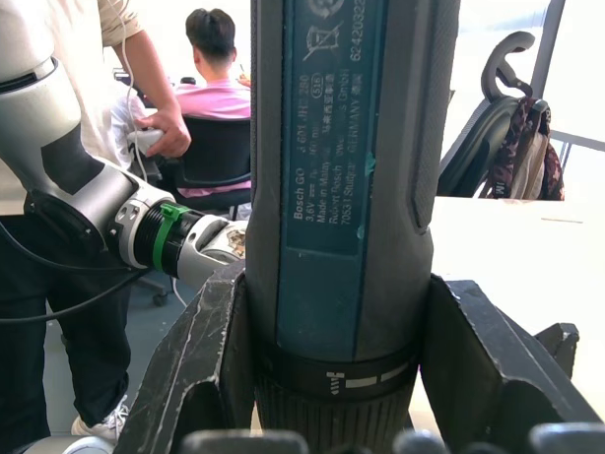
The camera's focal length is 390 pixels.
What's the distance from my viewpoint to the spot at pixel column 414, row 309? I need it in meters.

around 0.076m

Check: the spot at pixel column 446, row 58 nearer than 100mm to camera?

yes

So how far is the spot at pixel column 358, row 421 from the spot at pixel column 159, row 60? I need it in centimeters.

around 93.2cm

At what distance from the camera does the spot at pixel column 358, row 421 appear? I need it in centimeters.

around 8.0cm

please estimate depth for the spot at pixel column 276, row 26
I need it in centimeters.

around 6.1cm

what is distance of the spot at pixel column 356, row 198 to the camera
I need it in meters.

around 0.064m

